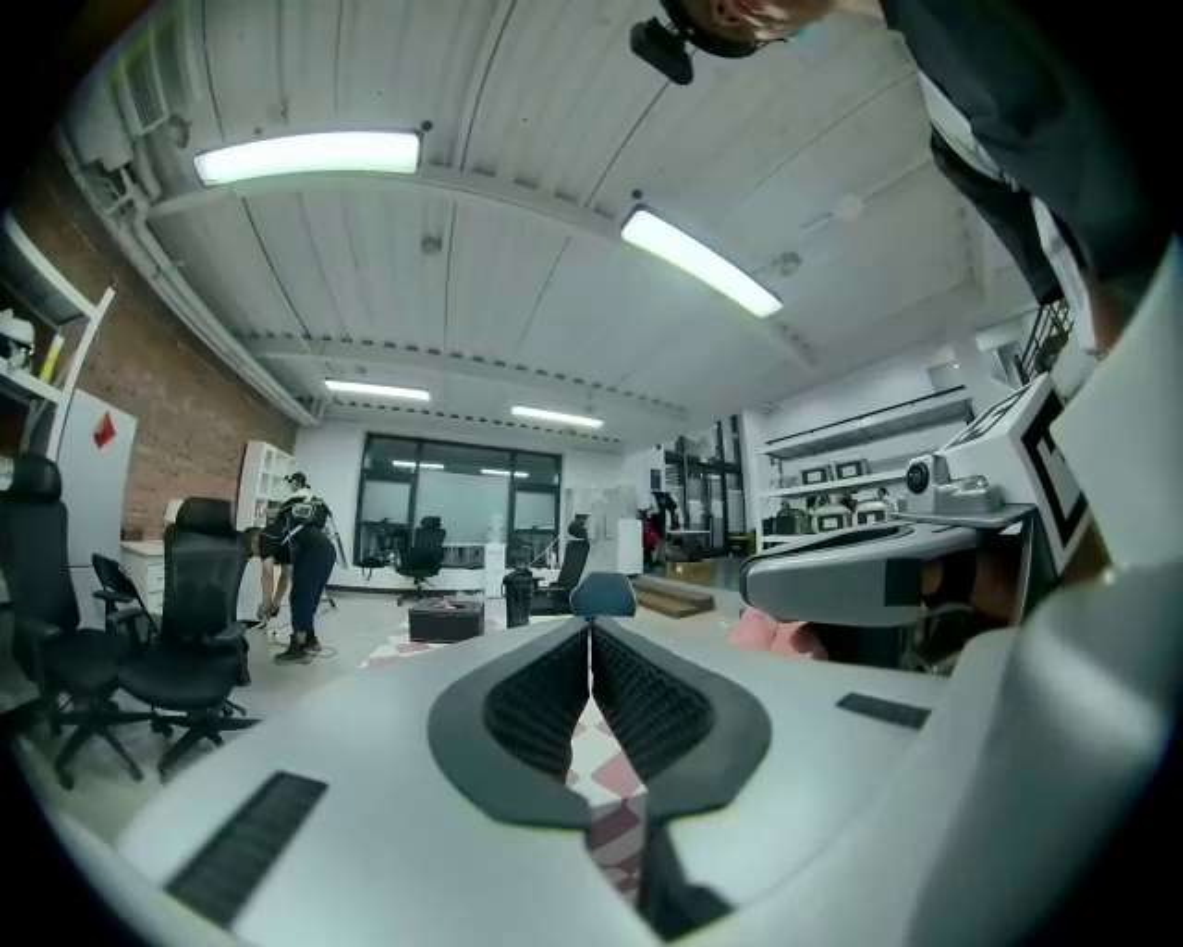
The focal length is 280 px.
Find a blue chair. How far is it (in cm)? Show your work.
Position in the image: (601, 598)
Endpoints: (569, 598), (634, 592)
Apparent size = √((634 - 569)² + (598 - 592)²) = 65 px
Actual size ≈ 44.8 cm
Distance = focal length · actual size / apparent size = 280 · 44.8 / 65 = 193.0 cm
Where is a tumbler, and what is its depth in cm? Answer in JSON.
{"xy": [518, 598], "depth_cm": 80.4}
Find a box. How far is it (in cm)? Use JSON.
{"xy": [448, 622], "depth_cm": 68.7}
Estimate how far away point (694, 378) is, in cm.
326.0
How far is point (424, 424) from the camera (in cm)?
432.6
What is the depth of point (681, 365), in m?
2.998
